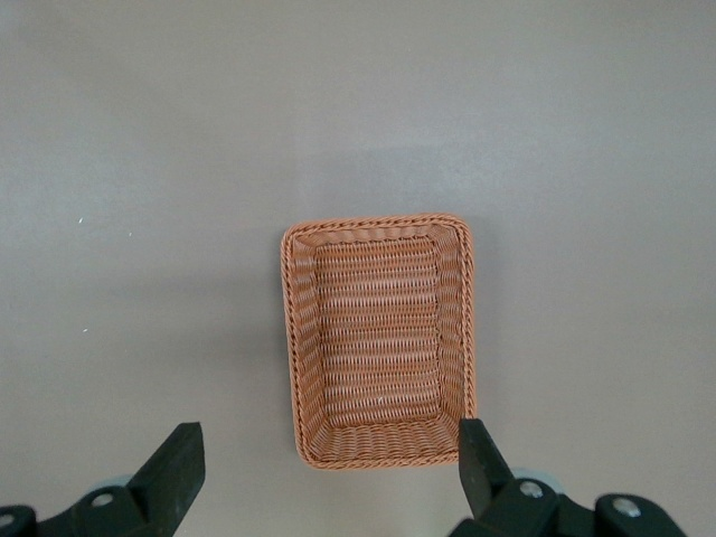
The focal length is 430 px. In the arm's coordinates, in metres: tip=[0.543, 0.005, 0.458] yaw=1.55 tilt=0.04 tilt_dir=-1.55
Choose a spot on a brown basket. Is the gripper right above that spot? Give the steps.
Brown basket: at (378, 288)
Going straight down, the gripper lands at: (364, 275)
Offset right in the image ≈ 0.020 m
Offset up in the image ≈ -0.019 m
Image right, in the arm's axes = (cos(yaw), sin(yaw)) = (cos(1.55), sin(1.55)) = (0.021, 1.000)
Image up, in the arm's axes = (-sin(yaw), cos(yaw)) = (-1.000, 0.021)
Move = offset right × image right + offset up × image up = 0.020 × (0.021, 1.000) + (-0.019) × (-1.000, 0.021) = (0.019, 0.020) m
Target = tip + move = (0.543, 0.005) + (0.019, 0.020) = (0.562, 0.025) m
Length of the move = √(0.019² + 0.020²) = 0.028 m
Lined up (within 0.02 m)? 0.028 ≥ 0.02, so no
